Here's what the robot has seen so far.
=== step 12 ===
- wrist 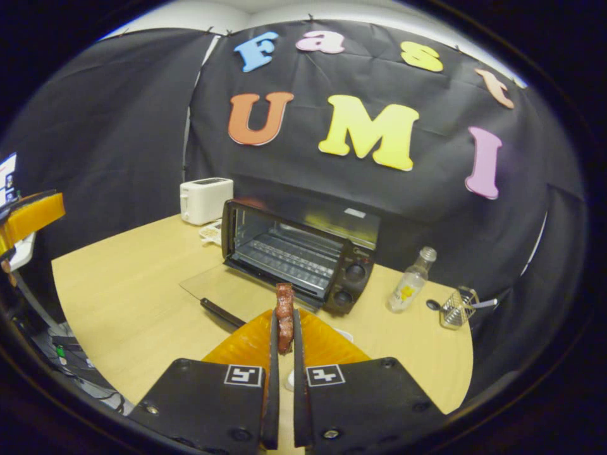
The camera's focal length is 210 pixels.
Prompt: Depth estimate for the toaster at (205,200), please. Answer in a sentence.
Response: Its depth is about 715mm.

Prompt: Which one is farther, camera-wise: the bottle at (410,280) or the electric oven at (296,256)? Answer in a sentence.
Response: The electric oven is further away.

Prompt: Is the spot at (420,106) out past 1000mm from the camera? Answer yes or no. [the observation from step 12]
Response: no

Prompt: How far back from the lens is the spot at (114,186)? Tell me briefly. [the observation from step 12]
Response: About 706mm.

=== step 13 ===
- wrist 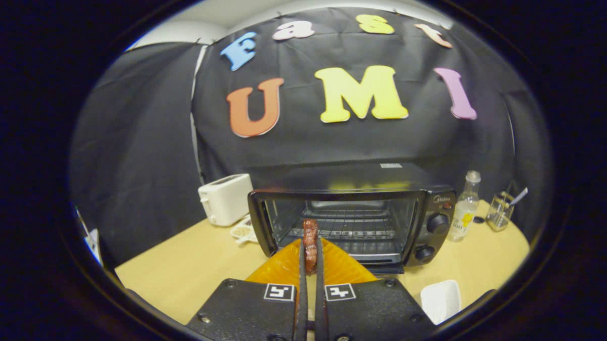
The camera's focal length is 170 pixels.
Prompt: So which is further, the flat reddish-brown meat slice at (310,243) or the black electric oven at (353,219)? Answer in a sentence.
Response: The black electric oven is farther.

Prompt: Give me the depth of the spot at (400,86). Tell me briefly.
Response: Around 500mm.

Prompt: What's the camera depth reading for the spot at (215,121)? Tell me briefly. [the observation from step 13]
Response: 740mm.

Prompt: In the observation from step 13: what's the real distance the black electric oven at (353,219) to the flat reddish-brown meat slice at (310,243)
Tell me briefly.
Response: 361mm

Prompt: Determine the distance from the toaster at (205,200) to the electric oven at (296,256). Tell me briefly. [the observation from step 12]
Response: Roughly 439mm in a straight line.

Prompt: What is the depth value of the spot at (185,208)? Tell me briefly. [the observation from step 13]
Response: 726mm, roughly.

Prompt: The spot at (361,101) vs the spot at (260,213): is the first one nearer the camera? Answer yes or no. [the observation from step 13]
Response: no

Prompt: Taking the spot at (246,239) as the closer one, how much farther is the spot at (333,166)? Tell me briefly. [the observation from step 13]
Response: 233mm farther.

